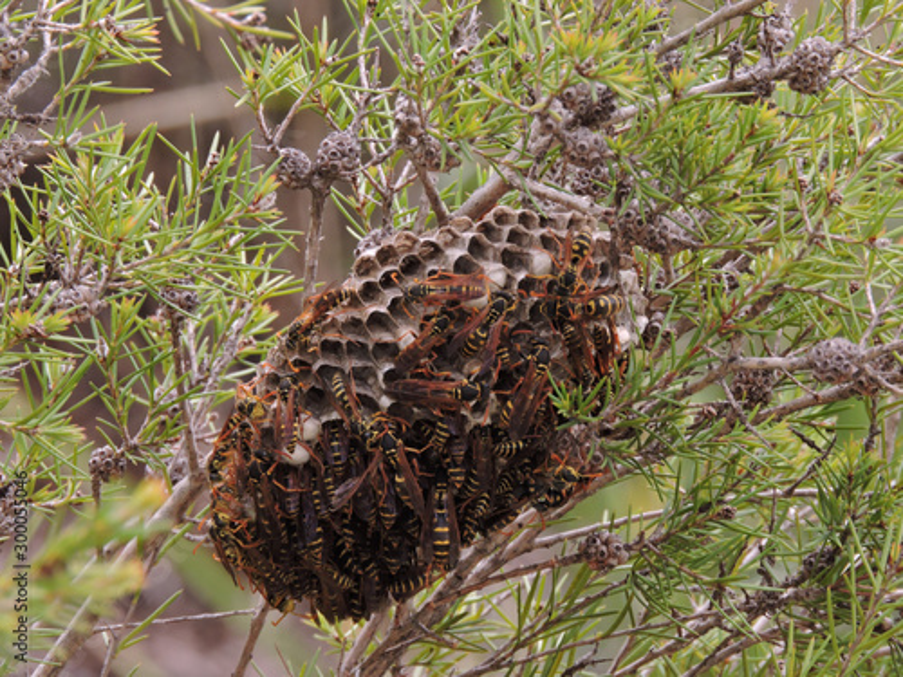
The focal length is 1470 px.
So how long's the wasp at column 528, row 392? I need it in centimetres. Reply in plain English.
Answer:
I make the wasp at column 528, row 392 about 1.6 centimeters.
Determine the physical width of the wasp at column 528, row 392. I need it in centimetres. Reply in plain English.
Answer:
0.5 centimeters or so.
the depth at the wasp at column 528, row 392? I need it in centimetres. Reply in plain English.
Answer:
It's about 23.1 centimeters away.
